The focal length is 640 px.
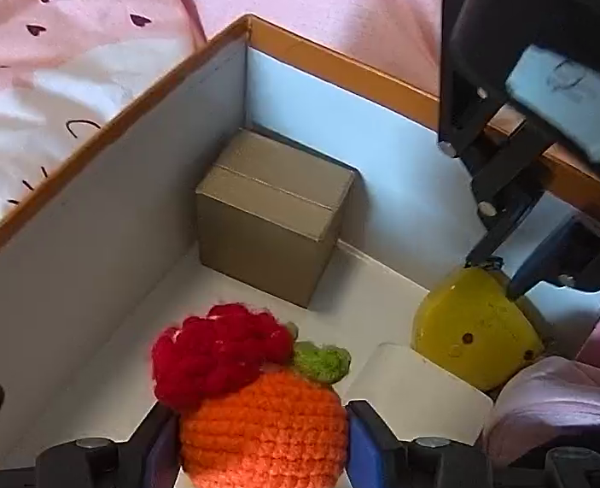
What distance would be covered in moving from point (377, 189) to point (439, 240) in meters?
0.037

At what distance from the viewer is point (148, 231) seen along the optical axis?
0.269 metres

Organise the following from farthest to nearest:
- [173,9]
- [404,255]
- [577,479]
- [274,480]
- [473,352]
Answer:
[173,9] > [404,255] > [473,352] > [274,480] > [577,479]

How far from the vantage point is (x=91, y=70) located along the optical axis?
34.7 centimetres

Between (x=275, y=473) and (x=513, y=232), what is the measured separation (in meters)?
0.161

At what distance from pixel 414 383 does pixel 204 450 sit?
171mm

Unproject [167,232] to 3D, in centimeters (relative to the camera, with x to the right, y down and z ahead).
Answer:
(-6.0, -0.5, 28.4)

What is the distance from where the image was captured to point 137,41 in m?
0.371

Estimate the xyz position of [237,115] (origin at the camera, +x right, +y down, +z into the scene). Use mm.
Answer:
(-28, -59, 289)

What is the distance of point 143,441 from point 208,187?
0.167 m

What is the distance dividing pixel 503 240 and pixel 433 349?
2.47 inches

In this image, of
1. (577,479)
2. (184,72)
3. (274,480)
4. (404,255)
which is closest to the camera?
(577,479)

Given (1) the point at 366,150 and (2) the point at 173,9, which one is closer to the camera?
(1) the point at 366,150

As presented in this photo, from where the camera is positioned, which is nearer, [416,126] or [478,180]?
[478,180]

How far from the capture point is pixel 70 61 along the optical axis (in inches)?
13.79

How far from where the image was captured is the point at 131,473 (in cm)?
10.0

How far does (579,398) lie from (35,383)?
21.8cm

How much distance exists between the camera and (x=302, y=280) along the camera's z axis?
0.282 metres

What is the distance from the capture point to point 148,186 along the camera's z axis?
0.829 feet

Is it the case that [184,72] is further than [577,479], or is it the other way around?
[184,72]

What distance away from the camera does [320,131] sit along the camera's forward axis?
0.278m

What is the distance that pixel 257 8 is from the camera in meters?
0.367

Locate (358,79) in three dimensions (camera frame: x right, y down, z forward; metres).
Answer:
(0.023, -0.065, 0.245)
